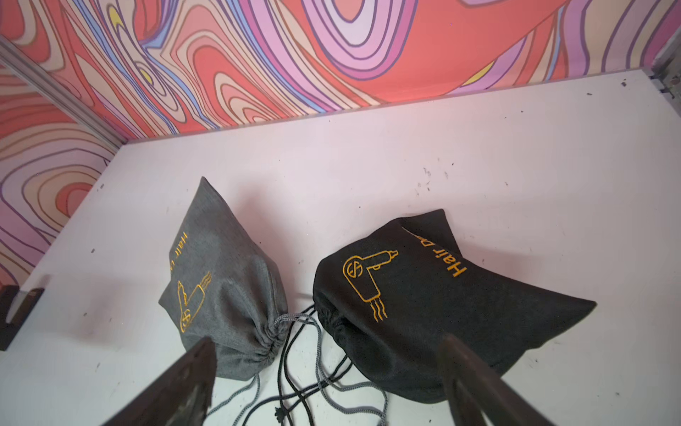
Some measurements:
**Say the depth of the grey drawstring pouch near [223, 298]. No need to be exact.**
About 27 centimeters from the camera.

**Where's the grey drawstring pouch near [223, 298] relative to the claw, left or right?**
The answer is left.

**Sighting down the gripper, is the black pouch near [398, 291] within 5 centimeters of that line? (yes/no)**
no

**How much does the wrist need to advance for the fingertips to be even with the black pouch near [398, 291]? No need to be exact.**
12 centimeters or so.

